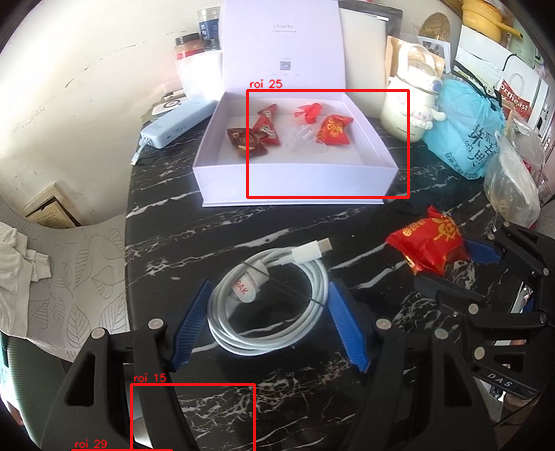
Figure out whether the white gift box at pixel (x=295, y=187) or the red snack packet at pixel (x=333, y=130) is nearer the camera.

the white gift box

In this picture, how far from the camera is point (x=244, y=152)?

28.2 cm

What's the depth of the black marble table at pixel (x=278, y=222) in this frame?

23.3 cm

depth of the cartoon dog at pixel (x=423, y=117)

25.9 cm

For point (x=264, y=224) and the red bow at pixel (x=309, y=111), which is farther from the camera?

the red bow at pixel (x=309, y=111)

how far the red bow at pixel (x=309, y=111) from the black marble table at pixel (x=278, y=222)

22.1 cm

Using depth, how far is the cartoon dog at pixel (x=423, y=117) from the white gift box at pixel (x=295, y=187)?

27.3 cm

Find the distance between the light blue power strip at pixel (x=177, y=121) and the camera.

32.4 cm

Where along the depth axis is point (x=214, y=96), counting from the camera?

36.9 cm

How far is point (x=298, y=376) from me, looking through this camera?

14.4 cm

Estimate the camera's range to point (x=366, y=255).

20.7 cm

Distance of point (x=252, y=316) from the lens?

17.5 cm

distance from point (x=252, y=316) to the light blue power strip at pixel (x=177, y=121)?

33.7 cm

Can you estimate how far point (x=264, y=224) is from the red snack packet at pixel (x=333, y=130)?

19.5 cm

